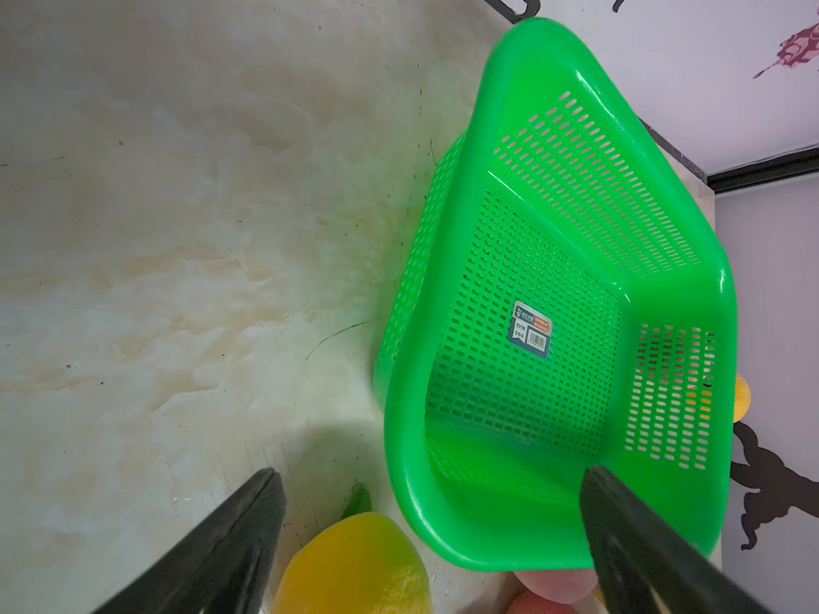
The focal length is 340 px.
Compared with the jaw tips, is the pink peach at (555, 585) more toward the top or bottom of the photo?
bottom
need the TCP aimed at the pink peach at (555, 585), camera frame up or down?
down
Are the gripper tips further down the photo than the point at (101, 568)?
no
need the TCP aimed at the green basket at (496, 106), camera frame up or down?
up
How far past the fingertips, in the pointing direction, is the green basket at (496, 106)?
~11.5 centimetres
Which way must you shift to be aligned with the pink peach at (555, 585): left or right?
right
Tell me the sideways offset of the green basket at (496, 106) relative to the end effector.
3.2 centimetres right
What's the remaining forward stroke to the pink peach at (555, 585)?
~6.4 centimetres
